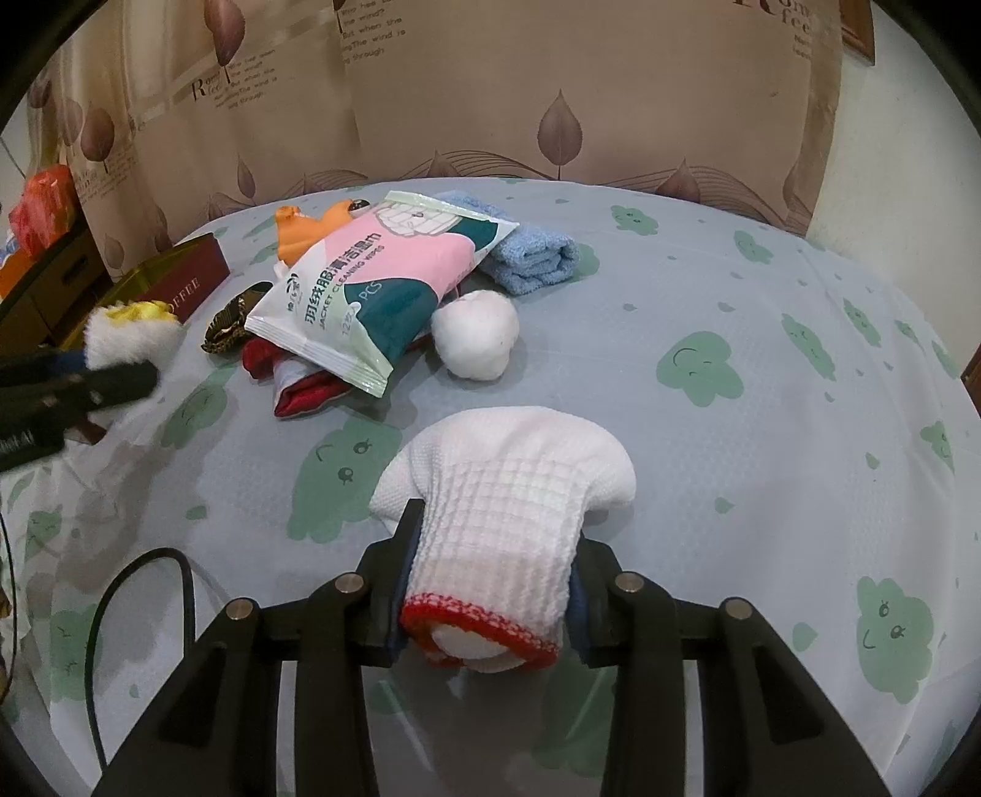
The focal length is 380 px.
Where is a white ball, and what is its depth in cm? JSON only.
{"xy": [475, 335], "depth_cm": 15.4}
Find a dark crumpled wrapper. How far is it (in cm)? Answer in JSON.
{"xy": [227, 325], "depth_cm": 19.7}
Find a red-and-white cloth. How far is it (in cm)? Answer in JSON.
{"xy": [294, 387], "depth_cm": 16.0}
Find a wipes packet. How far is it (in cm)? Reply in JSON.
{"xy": [380, 289], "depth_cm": 14.9}
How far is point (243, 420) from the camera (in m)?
0.169
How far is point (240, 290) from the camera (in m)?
0.271
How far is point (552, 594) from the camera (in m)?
0.076
